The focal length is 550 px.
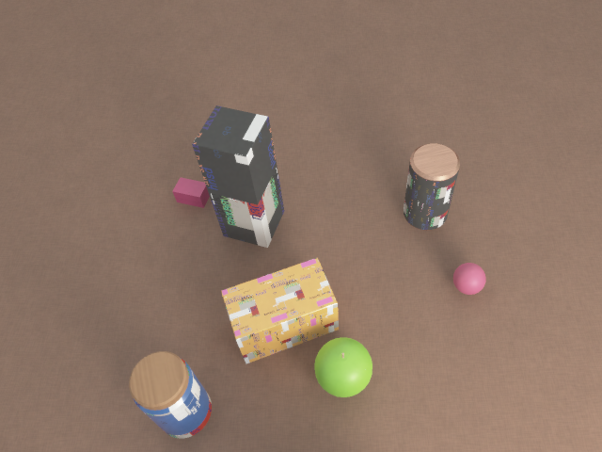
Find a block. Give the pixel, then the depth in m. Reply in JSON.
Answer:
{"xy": [191, 192], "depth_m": 0.837}

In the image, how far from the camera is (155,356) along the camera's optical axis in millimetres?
588

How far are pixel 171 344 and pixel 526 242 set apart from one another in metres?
0.514

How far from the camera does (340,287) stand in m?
0.755

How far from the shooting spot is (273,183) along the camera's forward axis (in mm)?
754

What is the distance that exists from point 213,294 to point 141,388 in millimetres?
213

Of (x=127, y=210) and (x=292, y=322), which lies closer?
(x=292, y=322)

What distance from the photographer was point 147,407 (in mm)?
562

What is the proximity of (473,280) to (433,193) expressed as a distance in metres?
0.126

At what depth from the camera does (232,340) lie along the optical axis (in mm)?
723

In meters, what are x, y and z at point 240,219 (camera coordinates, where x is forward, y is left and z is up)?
(0.763, 0.084, 0.008)

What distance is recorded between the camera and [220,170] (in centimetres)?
68.2

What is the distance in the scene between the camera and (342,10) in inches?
44.10

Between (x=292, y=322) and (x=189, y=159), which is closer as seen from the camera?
(x=292, y=322)

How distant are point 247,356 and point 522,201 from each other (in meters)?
0.468

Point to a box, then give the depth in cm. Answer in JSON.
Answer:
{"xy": [281, 310], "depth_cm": 65.7}

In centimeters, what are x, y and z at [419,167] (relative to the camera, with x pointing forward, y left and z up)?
(71.0, -15.5, 7.7)

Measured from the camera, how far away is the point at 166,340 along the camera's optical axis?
731mm

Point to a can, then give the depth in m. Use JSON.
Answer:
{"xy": [430, 185], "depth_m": 0.711}

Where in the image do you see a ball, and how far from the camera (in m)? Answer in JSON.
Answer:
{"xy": [469, 278], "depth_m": 0.703}
